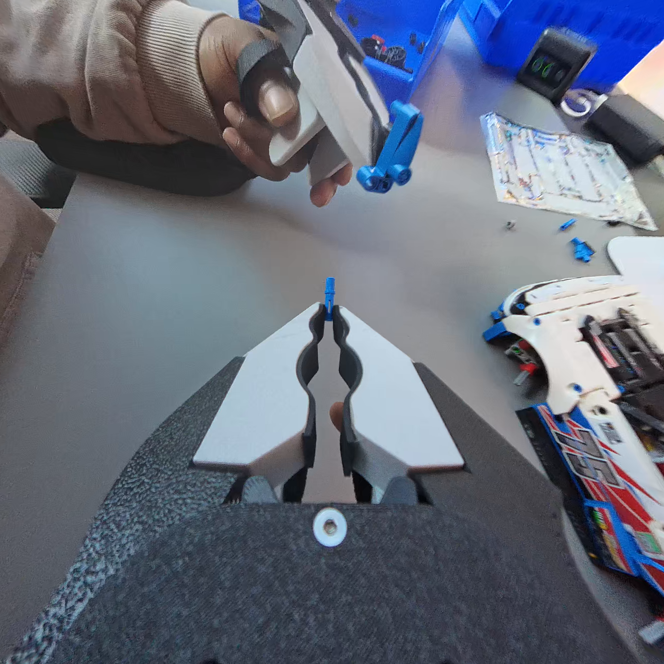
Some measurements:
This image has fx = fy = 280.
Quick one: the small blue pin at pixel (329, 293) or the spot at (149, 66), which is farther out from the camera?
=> My answer is the spot at (149, 66).
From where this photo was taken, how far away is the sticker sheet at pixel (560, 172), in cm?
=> Roughly 35.2 centimeters from the viewpoint.
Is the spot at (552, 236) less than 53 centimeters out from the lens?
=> yes
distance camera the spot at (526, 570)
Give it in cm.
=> The depth is 4.5 centimeters.
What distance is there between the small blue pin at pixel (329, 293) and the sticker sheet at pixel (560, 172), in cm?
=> Estimated: 39.8 centimeters.
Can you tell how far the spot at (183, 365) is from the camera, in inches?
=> Roughly 7.5 inches from the viewpoint.
